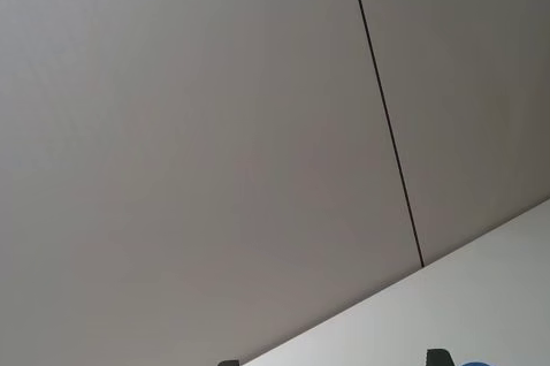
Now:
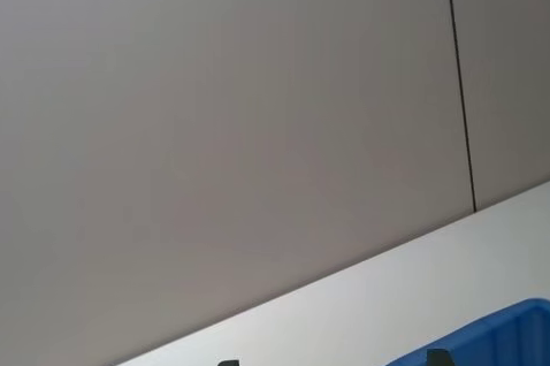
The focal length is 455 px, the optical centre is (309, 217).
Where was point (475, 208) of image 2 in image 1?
[422, 263]
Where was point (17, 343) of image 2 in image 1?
out of view
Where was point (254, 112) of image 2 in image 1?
[186, 191]
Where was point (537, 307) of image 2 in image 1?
out of view
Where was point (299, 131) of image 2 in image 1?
[234, 207]
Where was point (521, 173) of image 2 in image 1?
[459, 228]
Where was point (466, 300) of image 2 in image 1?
out of view
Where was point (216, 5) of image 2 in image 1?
[140, 91]
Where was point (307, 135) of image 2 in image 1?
[242, 209]
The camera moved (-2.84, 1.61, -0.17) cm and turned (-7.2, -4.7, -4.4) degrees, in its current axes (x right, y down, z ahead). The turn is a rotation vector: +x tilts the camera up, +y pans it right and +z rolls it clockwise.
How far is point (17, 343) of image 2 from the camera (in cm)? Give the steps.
Same point in image 1: out of view, so can't triangulate
Estimated depth ≈ 46.0 cm
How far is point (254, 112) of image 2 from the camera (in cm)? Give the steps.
Same point in image 1: (186, 191)
Lens distortion: small
Without the rotation = (186, 191) rotated by (7.2, 4.7, 4.4) degrees = (228, 126)
Shift in x = 228 − 254 = -26 px
Pixels from centre = 228 − 309 = -81 px
Depth = (focal length × move right − pixels from centre × move ahead) ÷ shift = (455 × (-2.84) − (-81) × (-0.17)) ÷ (-26) = (-1292.2 − 13.77) ÷ (-26) = -1305.97 ÷ (-26) = 50.2 cm
